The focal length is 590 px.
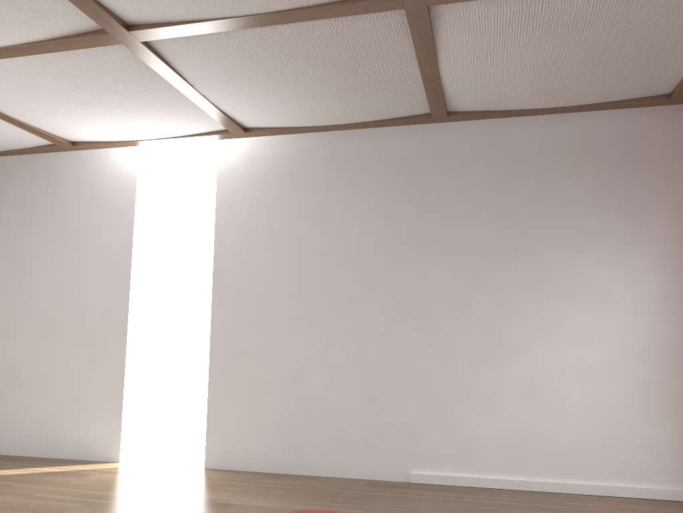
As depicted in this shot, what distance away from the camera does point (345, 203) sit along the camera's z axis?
4319 millimetres

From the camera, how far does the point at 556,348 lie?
3.83 metres

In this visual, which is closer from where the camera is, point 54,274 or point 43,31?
point 43,31

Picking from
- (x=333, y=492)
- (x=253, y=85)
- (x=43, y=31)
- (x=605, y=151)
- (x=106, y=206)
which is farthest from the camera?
(x=106, y=206)

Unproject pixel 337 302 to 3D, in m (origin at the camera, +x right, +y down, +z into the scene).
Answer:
(-0.03, 0.33, 4.23)

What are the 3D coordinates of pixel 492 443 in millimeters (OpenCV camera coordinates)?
(982, 1217, 3846)

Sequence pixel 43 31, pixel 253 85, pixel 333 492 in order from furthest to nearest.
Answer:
pixel 333 492 → pixel 253 85 → pixel 43 31

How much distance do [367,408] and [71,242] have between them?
2754 millimetres

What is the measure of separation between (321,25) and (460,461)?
110 inches

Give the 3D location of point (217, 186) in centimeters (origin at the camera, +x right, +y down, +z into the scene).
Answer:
(-96, -55, 459)

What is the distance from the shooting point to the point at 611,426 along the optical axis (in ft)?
12.1

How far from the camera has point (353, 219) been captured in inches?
169

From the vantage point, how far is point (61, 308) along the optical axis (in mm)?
4770

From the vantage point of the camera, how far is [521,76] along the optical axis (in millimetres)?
3145

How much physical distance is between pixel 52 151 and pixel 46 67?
160 cm

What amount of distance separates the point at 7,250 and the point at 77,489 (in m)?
2.32

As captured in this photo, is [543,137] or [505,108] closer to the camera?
[505,108]

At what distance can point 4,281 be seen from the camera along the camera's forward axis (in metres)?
4.94

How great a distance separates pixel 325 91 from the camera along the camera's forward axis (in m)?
3.35

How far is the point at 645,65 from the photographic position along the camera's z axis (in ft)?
9.95

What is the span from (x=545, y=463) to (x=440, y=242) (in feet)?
5.17

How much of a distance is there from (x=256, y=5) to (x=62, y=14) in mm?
904

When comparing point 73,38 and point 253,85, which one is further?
point 253,85
